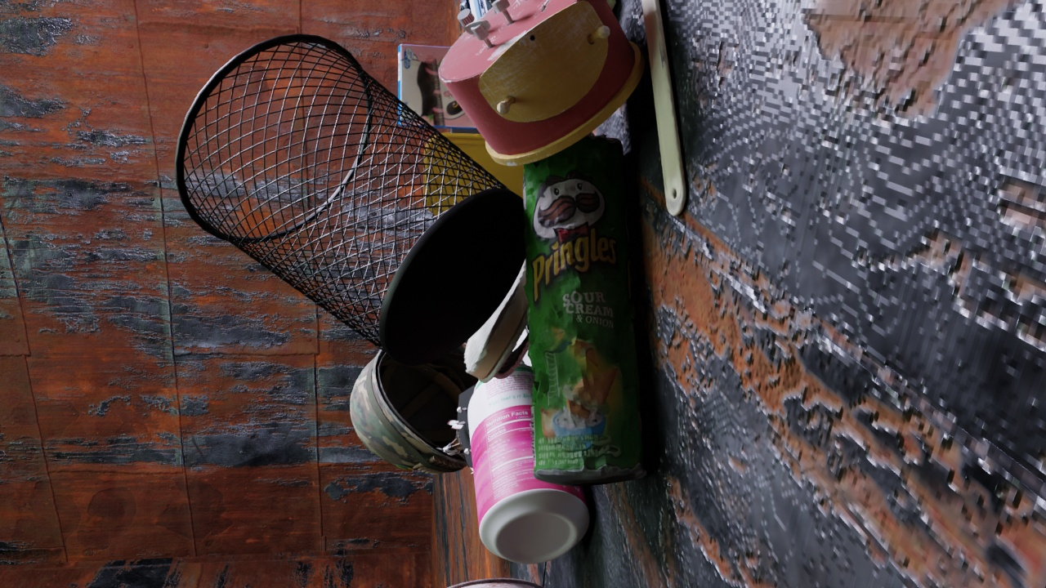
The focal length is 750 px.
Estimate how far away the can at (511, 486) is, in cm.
64.8
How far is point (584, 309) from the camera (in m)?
0.449
